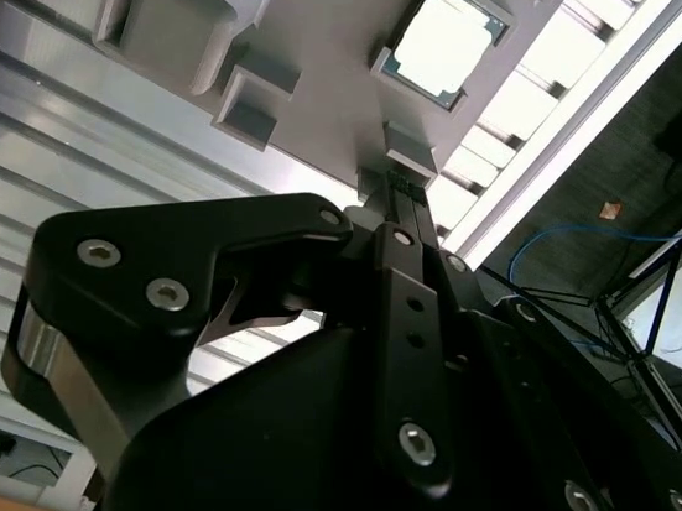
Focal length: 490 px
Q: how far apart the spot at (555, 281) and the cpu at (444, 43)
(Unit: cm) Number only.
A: 129.3
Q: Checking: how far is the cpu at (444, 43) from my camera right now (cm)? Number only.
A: 26.0
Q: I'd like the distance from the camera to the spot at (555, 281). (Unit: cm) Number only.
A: 140.8
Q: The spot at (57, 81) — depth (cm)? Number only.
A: 30.0
